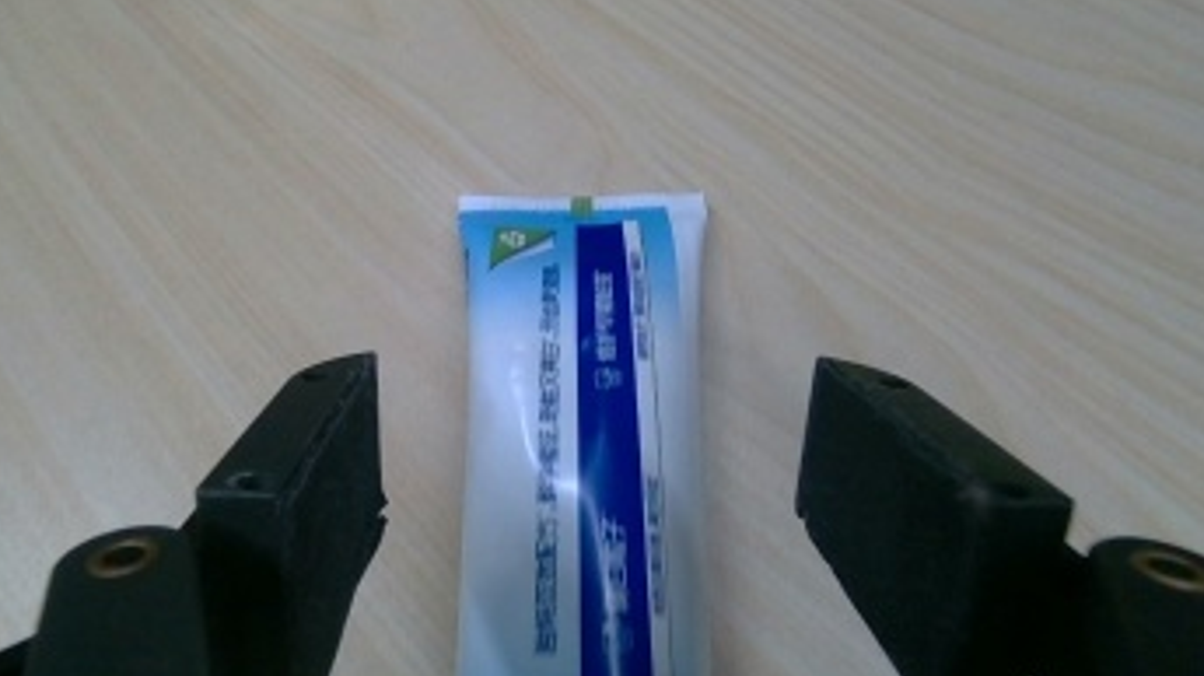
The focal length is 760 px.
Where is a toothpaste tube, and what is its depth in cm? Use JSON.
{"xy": [582, 663], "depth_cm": 12.7}
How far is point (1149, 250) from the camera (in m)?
0.179
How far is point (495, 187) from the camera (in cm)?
19.7
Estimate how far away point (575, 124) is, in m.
0.205
